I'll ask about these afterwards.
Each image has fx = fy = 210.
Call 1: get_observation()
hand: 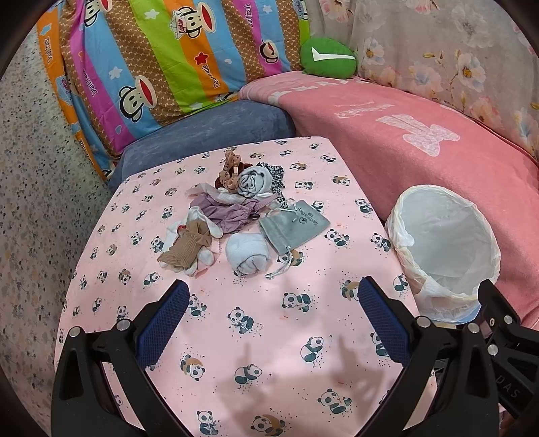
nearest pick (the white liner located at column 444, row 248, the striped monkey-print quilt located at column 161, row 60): white liner
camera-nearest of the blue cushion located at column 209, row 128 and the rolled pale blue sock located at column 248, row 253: rolled pale blue sock
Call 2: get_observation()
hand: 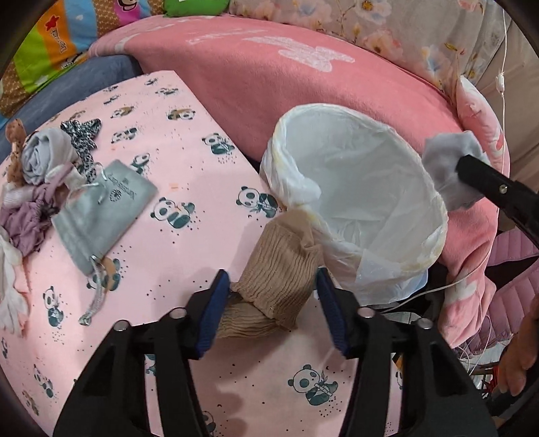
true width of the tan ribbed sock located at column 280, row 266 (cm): 4
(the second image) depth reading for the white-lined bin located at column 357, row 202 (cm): 37
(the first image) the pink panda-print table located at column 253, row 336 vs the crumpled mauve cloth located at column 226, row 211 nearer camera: pink panda-print table
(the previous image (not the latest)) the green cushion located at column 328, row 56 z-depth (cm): 90
